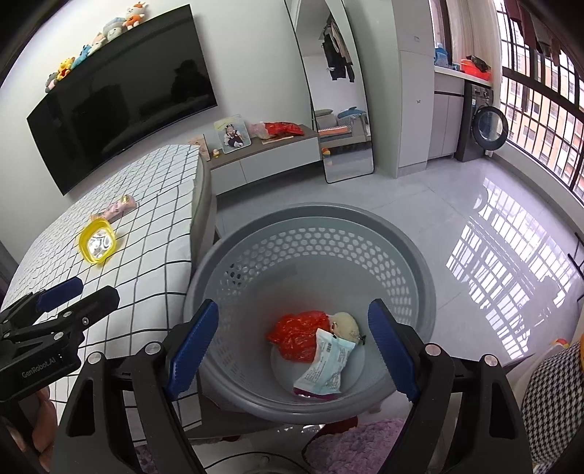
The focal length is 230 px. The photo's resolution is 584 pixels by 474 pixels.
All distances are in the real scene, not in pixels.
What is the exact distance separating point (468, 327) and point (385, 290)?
0.842 meters

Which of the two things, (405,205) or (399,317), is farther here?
(405,205)

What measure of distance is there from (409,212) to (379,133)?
65.0 centimetres

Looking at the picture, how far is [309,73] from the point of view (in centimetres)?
107.9

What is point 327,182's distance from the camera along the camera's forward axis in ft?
5.138

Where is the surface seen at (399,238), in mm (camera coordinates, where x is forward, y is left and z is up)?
(235, -120, 11)

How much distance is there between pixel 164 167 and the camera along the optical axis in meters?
0.461

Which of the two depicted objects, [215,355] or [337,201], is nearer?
[215,355]

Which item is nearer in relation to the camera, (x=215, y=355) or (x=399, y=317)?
(x=215, y=355)

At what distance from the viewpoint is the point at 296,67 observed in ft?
3.676

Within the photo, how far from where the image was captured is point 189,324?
87 millimetres

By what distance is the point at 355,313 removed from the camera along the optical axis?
38.3cm

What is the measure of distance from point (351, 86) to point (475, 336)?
161.5 cm

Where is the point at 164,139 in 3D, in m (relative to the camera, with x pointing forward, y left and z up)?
(1.194, 0.867, 0.731)

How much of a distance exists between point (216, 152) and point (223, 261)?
1.330m

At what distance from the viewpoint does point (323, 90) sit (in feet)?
3.856

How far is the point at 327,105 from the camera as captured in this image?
1.249 m

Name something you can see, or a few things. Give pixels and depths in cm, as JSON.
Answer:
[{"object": "white packet", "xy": [324, 368], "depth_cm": 30.4}, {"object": "pale ball", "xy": [345, 323], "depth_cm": 38.0}, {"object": "red bag", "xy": [296, 333], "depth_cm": 36.3}, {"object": "grey basket", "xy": [419, 276], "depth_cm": 19.9}]
